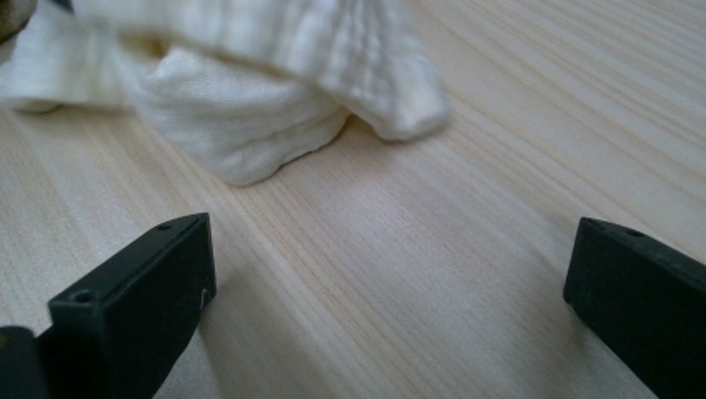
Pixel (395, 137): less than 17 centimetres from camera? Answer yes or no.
yes
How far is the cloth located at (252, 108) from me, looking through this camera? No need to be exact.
9 centimetres
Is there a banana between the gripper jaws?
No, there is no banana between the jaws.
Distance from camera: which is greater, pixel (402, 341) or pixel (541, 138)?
pixel (541, 138)
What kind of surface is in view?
Light wood-grain surface
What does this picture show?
A crumpled cream-white cloth lies on a light wood-grain surface, with two dark gripper jaws reaching in from the bottom of the view.
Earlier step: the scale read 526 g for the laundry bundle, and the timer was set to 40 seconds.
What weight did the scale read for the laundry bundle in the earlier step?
The scale read 526 g.
